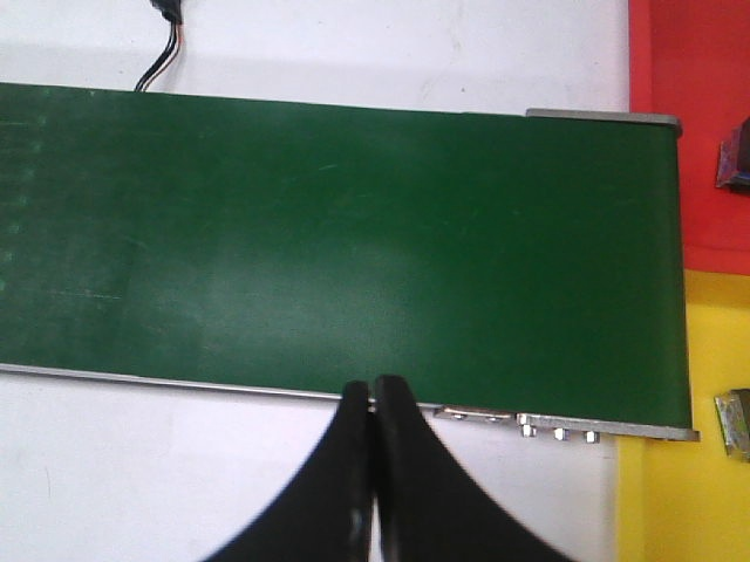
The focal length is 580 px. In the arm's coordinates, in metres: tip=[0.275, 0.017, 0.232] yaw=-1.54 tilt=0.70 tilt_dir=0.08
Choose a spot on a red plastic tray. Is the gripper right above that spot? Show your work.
Red plastic tray: pixel (688, 43)
Going straight down, the gripper lands at: (398, 450)
Offset right in the picture ~ 0.197 m
Offset up in the picture ~ 0.256 m
Picture right, in the arm's axes = (cos(yaw), sin(yaw)) = (cos(-1.54), sin(-1.54)) = (0.031, -1.000)
Picture up, in the arm's axes = (-sin(yaw), cos(yaw)) = (1.000, 0.031)
Move = offset right * picture right + offset up * picture up = 0.197 * (0.031, -1.000) + 0.256 * (1.000, 0.031) = (0.262, -0.189) m
Goal = tip + move = (0.275, 0.017) + (0.262, -0.189) = (0.537, -0.172) m
Distance to move = sqrt(0.262**2 + (-0.189)**2) = 0.323 m
Lined up (within 0.02 m)? 0.323 >= 0.02, so no
